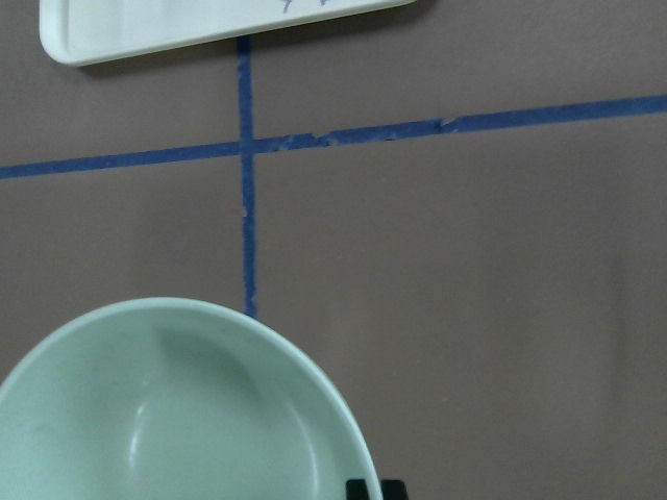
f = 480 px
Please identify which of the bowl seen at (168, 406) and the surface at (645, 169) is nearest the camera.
It's the bowl seen at (168, 406).

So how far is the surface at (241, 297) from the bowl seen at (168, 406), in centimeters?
About 13.4 cm.

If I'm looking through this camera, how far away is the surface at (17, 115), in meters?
I'd say 0.389 m.

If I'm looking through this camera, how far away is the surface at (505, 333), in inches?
The camera is 10.9 in from the surface at (505, 333).

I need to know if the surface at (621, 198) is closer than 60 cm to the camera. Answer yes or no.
Yes.

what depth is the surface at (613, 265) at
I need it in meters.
It's about 0.264 m away.

